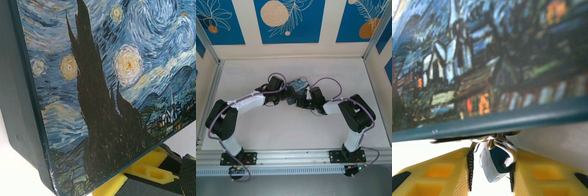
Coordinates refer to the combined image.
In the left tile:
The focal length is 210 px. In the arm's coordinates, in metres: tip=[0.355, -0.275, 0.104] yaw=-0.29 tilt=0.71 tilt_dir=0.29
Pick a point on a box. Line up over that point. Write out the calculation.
Box: at (113, 70)
Where the gripper would land: (59, 161)
Offset right in the picture: about 0.033 m
Offset up in the picture: about 0.043 m
Picture right, in the arm's axes = (cos(yaw), sin(yaw)) = (cos(-0.29), sin(-0.29)) = (0.958, -0.286)
Picture up, in the arm's axes = (-sin(yaw), cos(yaw)) = (0.286, 0.958)
Move = offset right * picture right + offset up * picture up = 0.033 * (0.958, -0.286) + 0.043 * (0.286, 0.958) = (0.044, 0.032) m
New position = tip + move = (0.355, -0.275) + (0.044, 0.032) = (0.399, -0.243) m
Length of the move = sqrt(0.044^2 + 0.032^2) = 0.054 m
Lined up before moving (within 0.02 m)? 0.054 >= 0.02, so no
